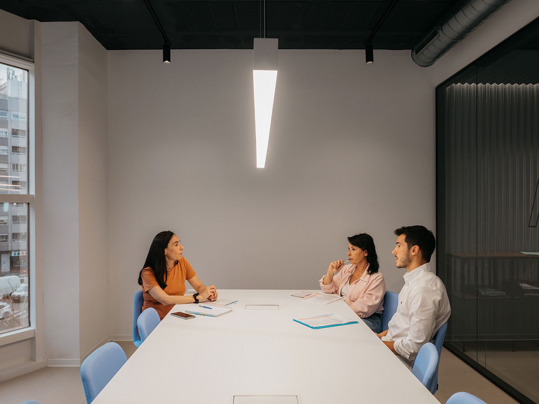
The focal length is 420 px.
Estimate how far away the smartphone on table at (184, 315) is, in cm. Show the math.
Edge pixels: (171, 313), (192, 318)
Actual span ≈ 14.8 cm
Span in pixels = sqrt((192 - 171)^2 + (318 - 313)^2) = 22 px
Distance from the camera = focal length * actual span / span in pixels = 420 * 14.8 / 22 = 282.5 cm
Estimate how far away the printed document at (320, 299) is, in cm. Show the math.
Edge pixels: (302, 300), (342, 297)
Actual span ≈ 33.3 cm
Span in pixels = sqrt((342 - 302)^2 + (300 - 297)^2) = 40 px
Distance from the camera = focal length * actual span / span in pixels = 420 * 33.3 / 40 = 349.6 cm
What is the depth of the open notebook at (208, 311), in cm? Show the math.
Edge pixels: (185, 307), (231, 311)
Actual span ≈ 33.5 cm
Span in pixels = sqrt((231 - 185)^2 + (311 - 307)^2) = 46 px
Distance from the camera = focal length * actual span / span in pixels = 420 * 33.5 / 46 = 305.9 cm
